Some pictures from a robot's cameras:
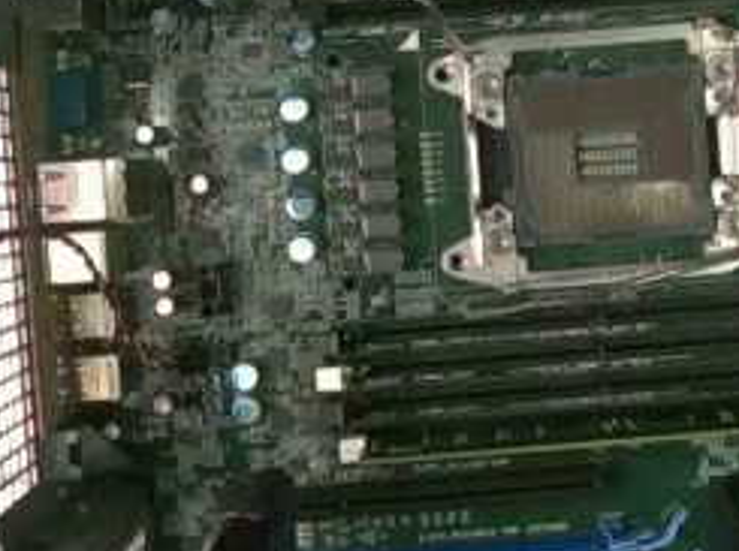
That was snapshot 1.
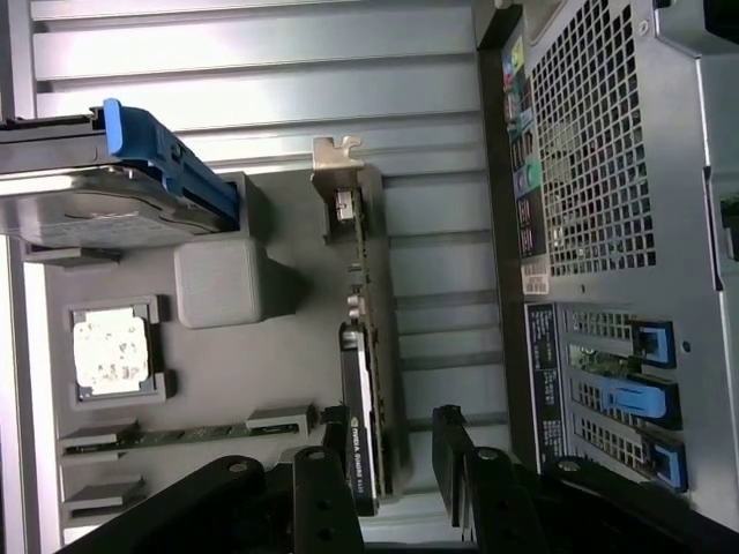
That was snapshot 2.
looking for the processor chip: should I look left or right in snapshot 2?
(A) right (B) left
B
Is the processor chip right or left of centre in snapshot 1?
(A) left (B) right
B
